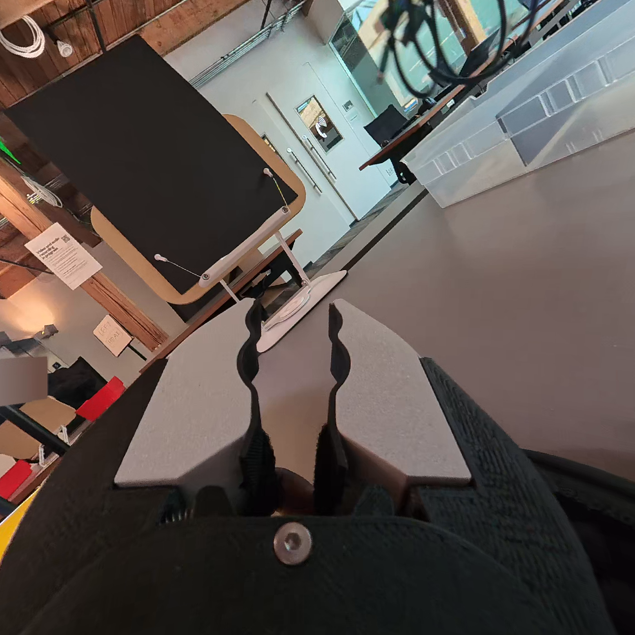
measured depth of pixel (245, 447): 6.7 cm
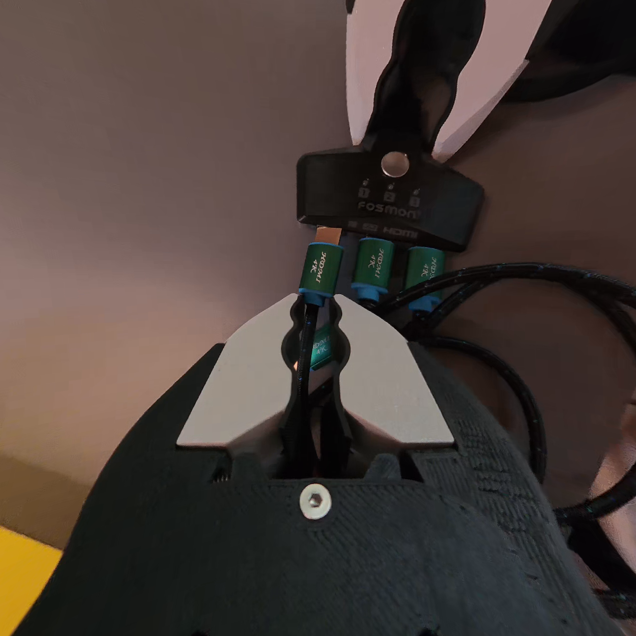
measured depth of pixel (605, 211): 15.1 cm
